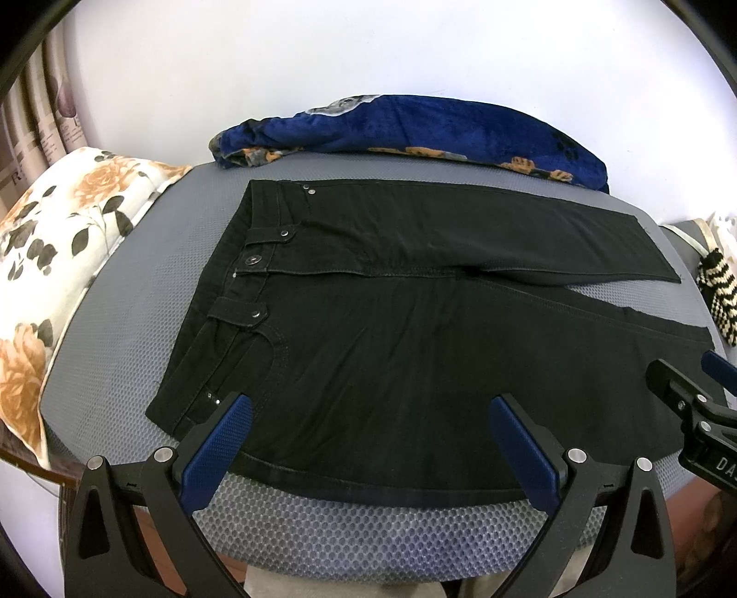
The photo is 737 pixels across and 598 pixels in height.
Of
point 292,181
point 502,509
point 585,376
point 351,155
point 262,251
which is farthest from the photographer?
point 351,155

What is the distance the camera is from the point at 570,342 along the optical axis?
21.6 cm

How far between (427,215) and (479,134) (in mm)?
211

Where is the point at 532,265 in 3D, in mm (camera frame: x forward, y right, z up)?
(280, 189, 51)

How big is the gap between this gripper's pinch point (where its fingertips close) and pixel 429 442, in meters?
0.09

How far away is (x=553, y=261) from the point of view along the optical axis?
0.29 meters

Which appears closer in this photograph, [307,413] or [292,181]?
[307,413]

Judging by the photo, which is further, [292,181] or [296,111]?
[296,111]

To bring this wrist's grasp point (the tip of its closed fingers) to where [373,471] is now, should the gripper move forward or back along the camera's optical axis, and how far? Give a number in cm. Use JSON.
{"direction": "forward", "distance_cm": 3.7}

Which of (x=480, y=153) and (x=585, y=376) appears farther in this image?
(x=480, y=153)

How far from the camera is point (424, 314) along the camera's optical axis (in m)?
0.24

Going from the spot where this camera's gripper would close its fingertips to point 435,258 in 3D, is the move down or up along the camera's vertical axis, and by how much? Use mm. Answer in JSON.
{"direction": "up", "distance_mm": 88}

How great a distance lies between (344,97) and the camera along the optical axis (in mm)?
429

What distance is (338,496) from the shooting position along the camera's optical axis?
0.508 feet

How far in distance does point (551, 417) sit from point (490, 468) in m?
0.07

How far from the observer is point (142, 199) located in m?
0.36

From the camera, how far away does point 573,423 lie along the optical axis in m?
0.17

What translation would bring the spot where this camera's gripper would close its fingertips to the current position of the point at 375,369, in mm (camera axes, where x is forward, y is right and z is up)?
(85, 7, -11)

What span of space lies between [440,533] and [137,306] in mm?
364

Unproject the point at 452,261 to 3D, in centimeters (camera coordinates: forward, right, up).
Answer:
(27.9, 8.8, 5.0)

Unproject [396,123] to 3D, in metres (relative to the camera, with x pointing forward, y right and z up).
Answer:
(0.377, 0.047, 0.297)

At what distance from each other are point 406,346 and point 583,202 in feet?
1.53

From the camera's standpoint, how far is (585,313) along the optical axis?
0.770 feet

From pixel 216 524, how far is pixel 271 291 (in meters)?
0.21

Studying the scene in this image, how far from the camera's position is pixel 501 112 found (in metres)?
0.35

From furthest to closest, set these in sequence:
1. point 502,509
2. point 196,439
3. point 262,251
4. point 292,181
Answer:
point 292,181 > point 262,251 > point 502,509 > point 196,439

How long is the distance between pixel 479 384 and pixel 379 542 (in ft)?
0.46
